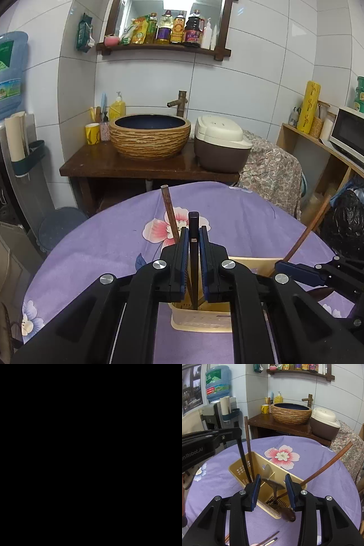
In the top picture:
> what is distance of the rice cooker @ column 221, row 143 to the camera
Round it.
I'd say 59cm.
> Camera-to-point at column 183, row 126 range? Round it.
I'd estimate 70cm.
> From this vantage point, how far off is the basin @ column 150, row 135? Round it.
Maybe 61cm.
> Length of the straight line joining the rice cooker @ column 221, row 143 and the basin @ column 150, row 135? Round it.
~26cm
